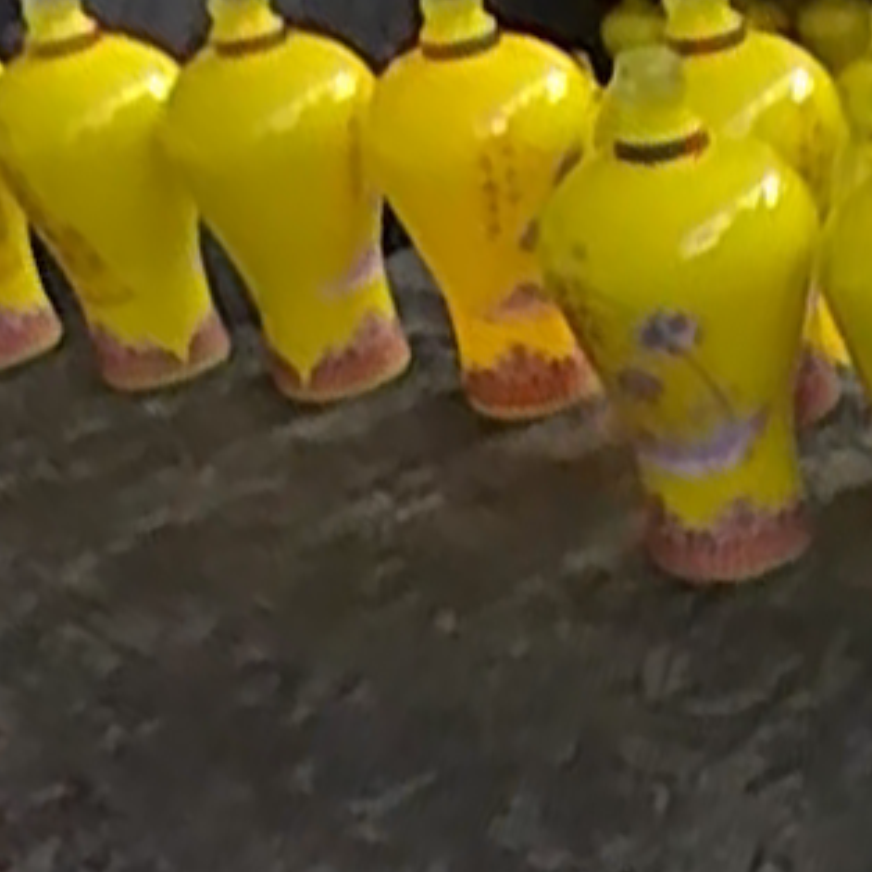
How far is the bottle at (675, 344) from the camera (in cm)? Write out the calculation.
Edges: (679, 57), (661, 568)
True size ~ 19.8 cm
Size in pixels = sqrt((679 - 661)**2 + (568 - 57)**2) = 511 px
Focal length ~ 2140 px
Distance from the camera = focal length * true size / size in pixels = 2140 * 19.8 / 511 = 82.9 cm
